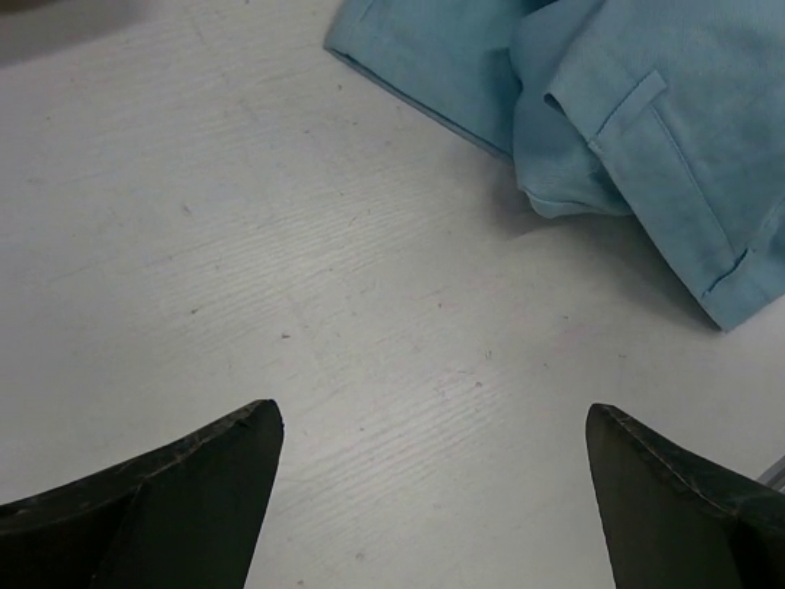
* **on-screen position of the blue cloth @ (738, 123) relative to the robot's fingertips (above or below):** above
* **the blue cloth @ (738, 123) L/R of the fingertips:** right
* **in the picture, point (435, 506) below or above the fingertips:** below
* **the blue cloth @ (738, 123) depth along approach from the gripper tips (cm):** 24
